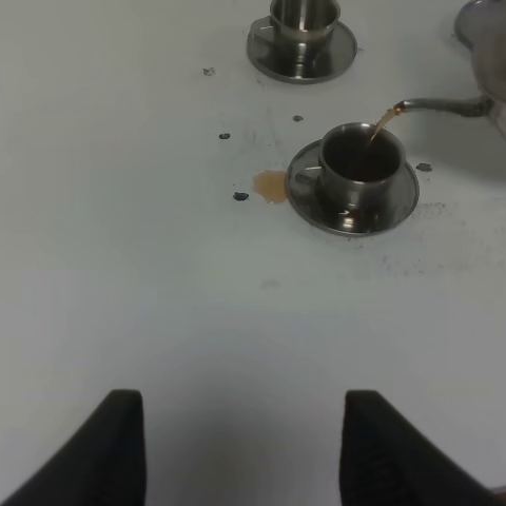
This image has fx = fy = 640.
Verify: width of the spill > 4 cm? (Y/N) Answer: N.
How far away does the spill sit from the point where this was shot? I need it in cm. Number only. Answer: 46.1
